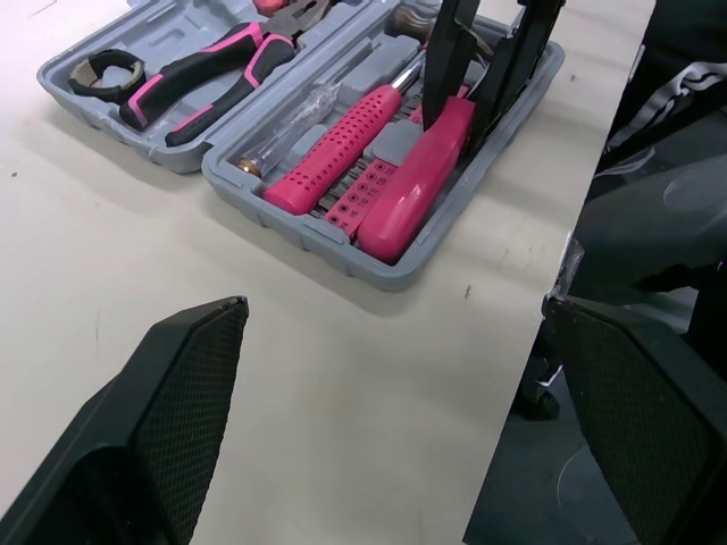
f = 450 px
What's the actual width across the pink tool handle seen at x=387, y=229 (centimetres)? Round it. Answer in JSON.

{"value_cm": 2}

